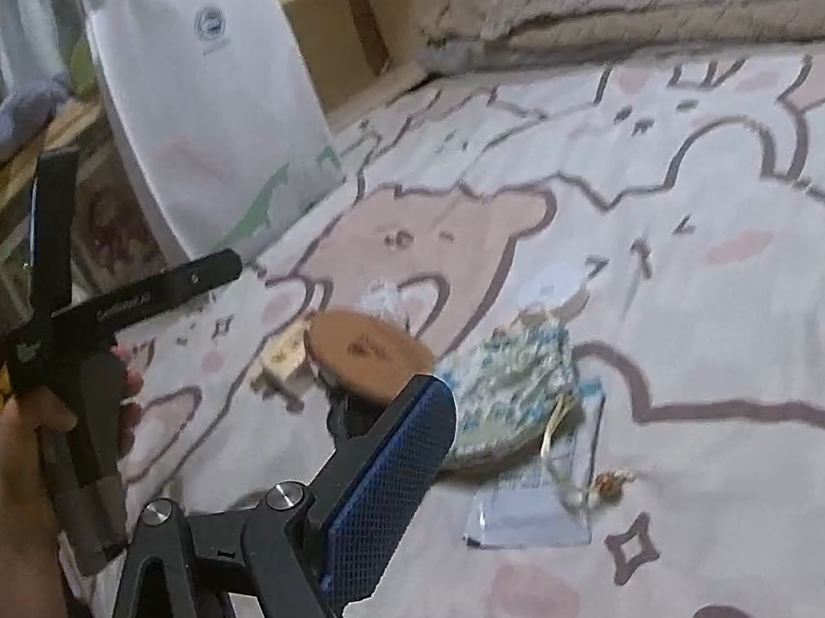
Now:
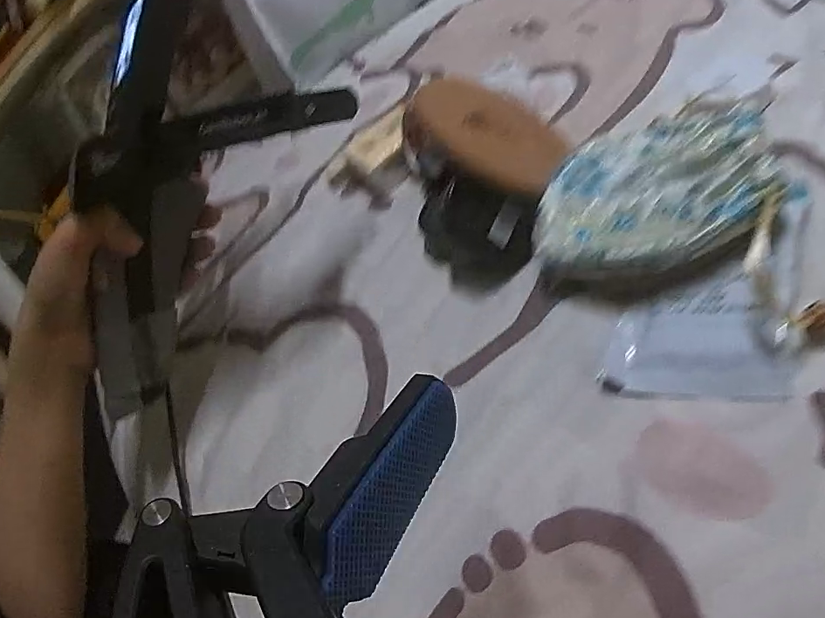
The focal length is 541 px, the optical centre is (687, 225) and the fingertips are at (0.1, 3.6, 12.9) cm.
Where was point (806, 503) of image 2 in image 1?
[607, 611]
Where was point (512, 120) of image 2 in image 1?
[385, 342]
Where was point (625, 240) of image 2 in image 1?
[471, 438]
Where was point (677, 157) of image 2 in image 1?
[503, 370]
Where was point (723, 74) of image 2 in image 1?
[546, 285]
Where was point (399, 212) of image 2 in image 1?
[311, 413]
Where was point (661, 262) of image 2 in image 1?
[495, 453]
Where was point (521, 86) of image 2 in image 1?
[391, 308]
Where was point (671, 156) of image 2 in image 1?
[499, 370]
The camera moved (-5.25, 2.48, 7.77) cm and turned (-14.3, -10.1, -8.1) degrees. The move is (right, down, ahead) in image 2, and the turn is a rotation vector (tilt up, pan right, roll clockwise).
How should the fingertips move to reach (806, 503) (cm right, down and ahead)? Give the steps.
In image 1: (607, 611)
Lens distortion: too large to triangulate
Depth by eye: about 14.1 cm
Right of the camera: about 3.5 cm
Down from the camera: about 8.2 cm
Offset = (right, down, depth) - fingertips = (3.5, 8.2, 14.1) - (0.1, 3.6, 12.9) = (3.4, 4.6, 1.2) cm
Would the fingertips close on that exact spot? no
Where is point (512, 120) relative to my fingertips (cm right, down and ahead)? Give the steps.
In image 1: (385, 342)
Lens distortion: too large to triangulate
Depth by eye: about 27.0 cm
Right of the camera: about -9.2 cm
Down from the camera: about -5.5 cm
Offset = (right, down, depth) - fingertips = (-9.2, -5.5, 27.0) - (0.1, 3.6, 12.9) = (-9.3, -9.1, 14.1) cm
Would the fingertips close on that exact spot? no
